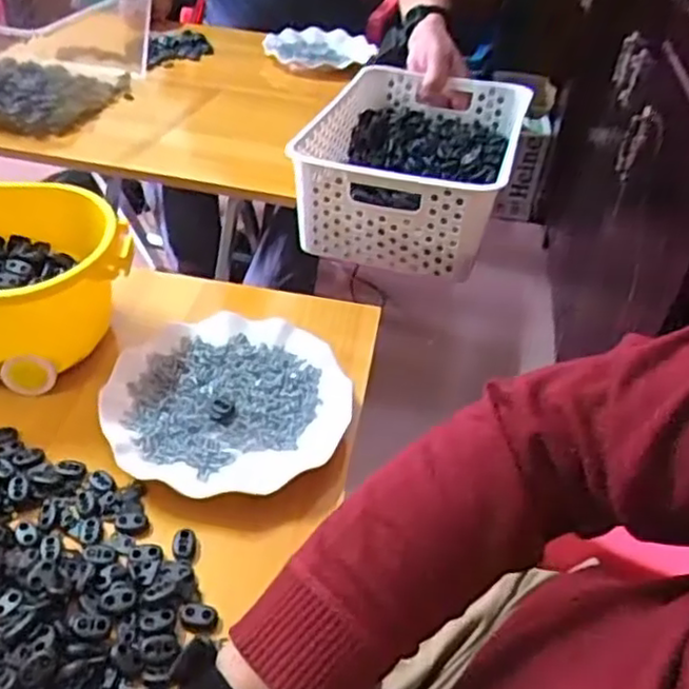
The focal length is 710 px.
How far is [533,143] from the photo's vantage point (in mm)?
1777

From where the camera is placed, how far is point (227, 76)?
113.7 cm

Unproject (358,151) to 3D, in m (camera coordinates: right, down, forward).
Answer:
(0.017, -0.232, 0.850)

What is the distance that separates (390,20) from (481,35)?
50.2 cm

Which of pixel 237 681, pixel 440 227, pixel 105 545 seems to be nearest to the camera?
pixel 237 681

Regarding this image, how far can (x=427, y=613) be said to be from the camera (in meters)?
0.342

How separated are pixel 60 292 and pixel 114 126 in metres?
0.531

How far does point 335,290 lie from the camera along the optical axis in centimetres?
142.2

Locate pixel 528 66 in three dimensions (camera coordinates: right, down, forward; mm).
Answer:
(491, -746, 1925)

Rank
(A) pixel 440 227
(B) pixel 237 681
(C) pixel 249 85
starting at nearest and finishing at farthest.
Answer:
(B) pixel 237 681 → (A) pixel 440 227 → (C) pixel 249 85

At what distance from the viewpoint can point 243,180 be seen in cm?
85.6

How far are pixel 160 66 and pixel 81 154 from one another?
13.03 inches

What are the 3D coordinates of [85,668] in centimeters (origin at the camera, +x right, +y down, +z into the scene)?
(-14.0, 17.5, 38.2)

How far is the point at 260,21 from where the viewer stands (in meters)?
1.586

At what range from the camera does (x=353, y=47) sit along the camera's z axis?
4.134 ft

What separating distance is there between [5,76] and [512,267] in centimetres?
111.8

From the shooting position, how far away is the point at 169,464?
491mm

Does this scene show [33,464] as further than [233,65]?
No

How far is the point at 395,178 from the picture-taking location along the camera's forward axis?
634mm

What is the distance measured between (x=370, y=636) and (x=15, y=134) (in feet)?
2.725

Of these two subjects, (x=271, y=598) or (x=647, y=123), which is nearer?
(x=271, y=598)

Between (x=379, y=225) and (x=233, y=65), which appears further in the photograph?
(x=233, y=65)

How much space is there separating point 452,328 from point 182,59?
746 millimetres
